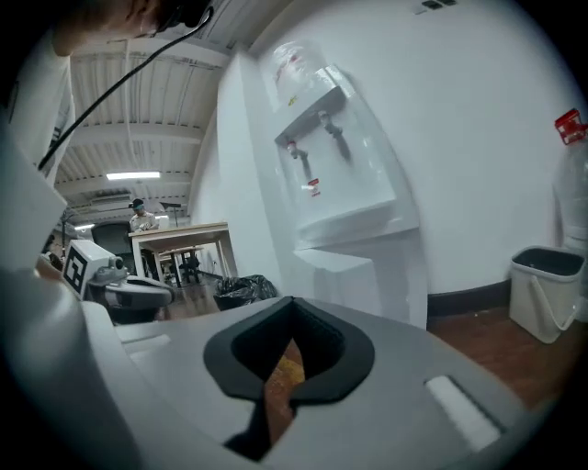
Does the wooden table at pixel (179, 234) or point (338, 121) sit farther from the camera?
Looks like the wooden table at pixel (179, 234).
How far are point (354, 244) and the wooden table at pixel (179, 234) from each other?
It's about 52.9 in.
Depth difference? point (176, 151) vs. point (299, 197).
By about 82.8 in.
